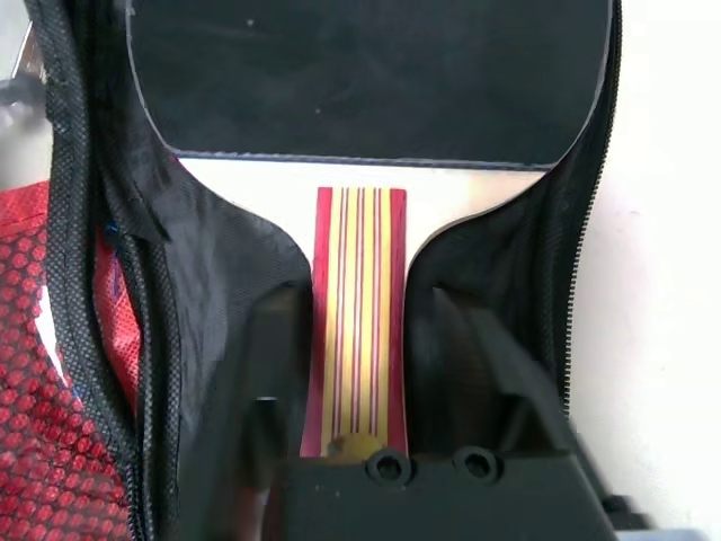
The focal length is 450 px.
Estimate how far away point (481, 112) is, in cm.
12.8
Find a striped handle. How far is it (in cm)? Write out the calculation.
Pixel: (361, 304)
Edges: (353, 440), (354, 187)
Size in pixels = sqrt((354 - 353)^2 + (440 - 187)^2) = 253 px
Physical size: about 6.7 cm
Distance = focal length * physical size / size in pixels = 450 * 6.7 / 253 = 11.9 cm
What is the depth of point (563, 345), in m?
0.13
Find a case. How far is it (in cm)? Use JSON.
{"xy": [541, 271], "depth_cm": 12.8}
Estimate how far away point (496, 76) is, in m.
0.13
